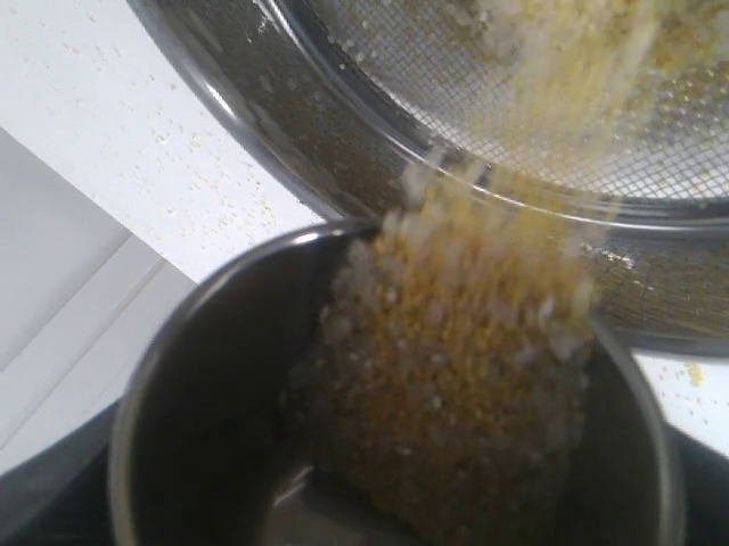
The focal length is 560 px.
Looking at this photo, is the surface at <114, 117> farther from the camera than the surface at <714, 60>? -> yes
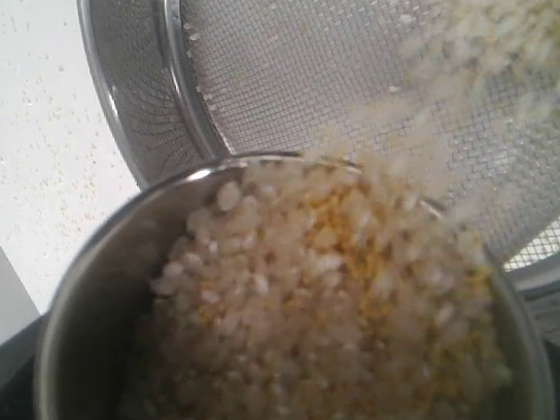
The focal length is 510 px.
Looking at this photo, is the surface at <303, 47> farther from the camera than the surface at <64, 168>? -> no
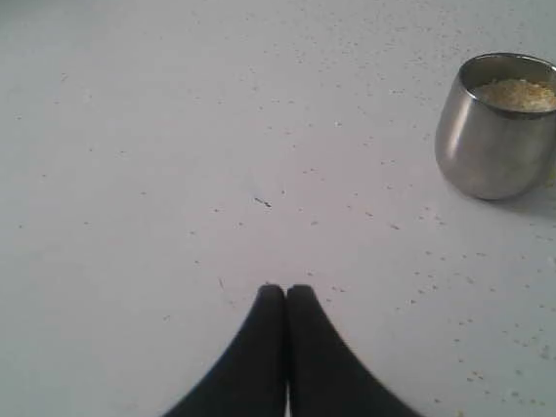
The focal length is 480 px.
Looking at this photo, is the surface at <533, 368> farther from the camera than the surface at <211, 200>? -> no
